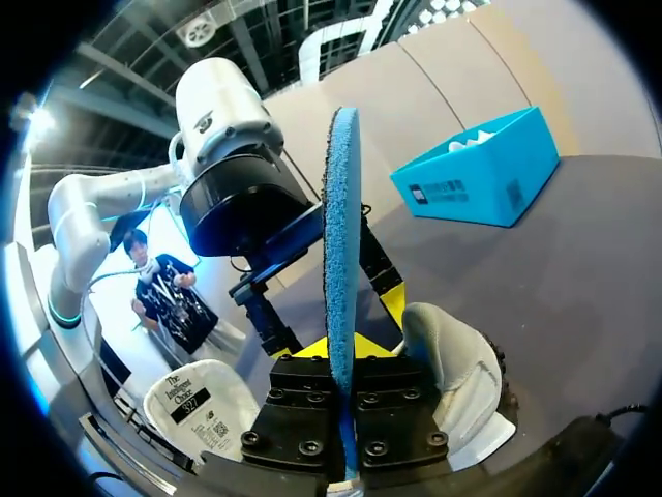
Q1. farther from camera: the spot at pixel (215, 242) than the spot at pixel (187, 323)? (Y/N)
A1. N

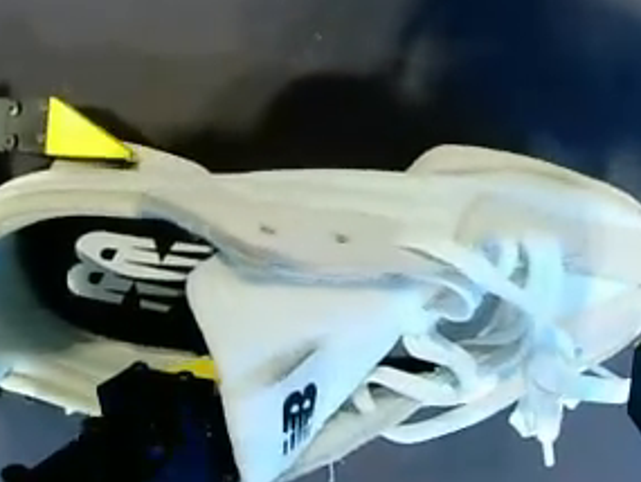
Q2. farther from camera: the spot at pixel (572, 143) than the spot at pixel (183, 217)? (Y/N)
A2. Y

